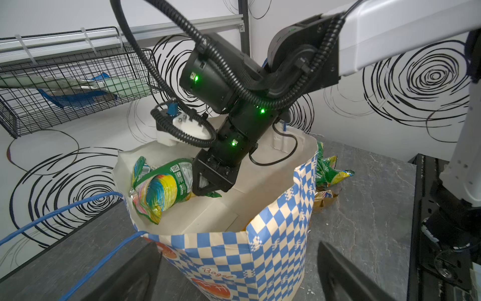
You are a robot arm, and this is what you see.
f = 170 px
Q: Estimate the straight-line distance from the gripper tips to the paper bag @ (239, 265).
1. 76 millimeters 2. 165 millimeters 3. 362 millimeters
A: 1
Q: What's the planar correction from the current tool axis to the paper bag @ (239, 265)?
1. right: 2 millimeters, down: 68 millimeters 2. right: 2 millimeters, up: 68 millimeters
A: 1
